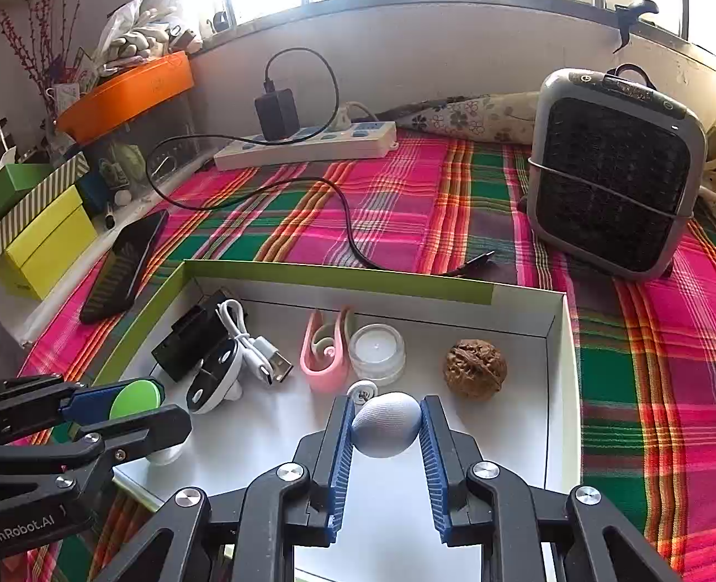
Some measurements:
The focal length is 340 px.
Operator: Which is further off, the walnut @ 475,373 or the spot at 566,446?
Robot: the walnut @ 475,373
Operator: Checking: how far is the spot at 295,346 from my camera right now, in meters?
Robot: ~0.191 m
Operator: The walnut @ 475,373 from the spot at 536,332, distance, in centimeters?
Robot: ~5.1 cm
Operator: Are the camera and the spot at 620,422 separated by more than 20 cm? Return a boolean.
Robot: false
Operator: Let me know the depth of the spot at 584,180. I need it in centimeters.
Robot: ~16.9 cm
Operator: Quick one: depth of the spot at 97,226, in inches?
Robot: ~17.3 in
